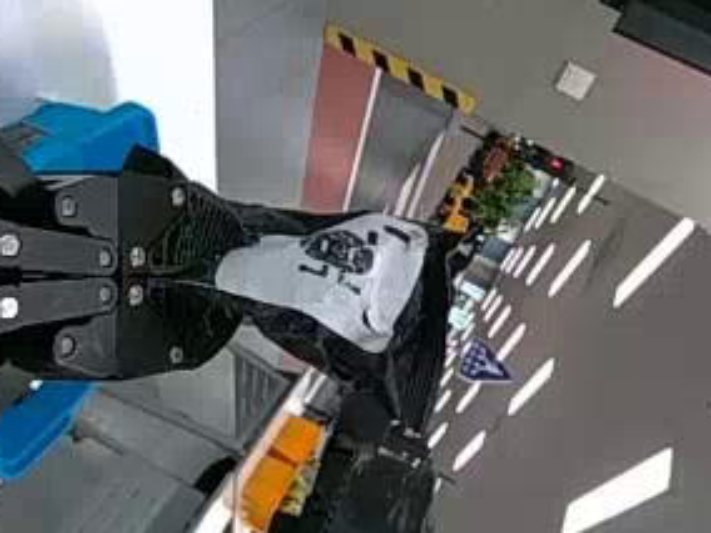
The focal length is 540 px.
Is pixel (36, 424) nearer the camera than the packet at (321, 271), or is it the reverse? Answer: Closer: the packet at (321, 271)
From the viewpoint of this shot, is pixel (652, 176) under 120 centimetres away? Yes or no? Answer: no
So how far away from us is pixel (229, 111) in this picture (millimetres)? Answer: Pixel (229, 111) sits about 2256 millimetres away.
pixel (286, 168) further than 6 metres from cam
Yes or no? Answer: no
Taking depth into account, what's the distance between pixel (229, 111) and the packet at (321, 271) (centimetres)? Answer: Somewhere around 221.8 centimetres.
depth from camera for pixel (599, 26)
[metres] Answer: Pixel (599, 26) sits about 2.088 metres away.
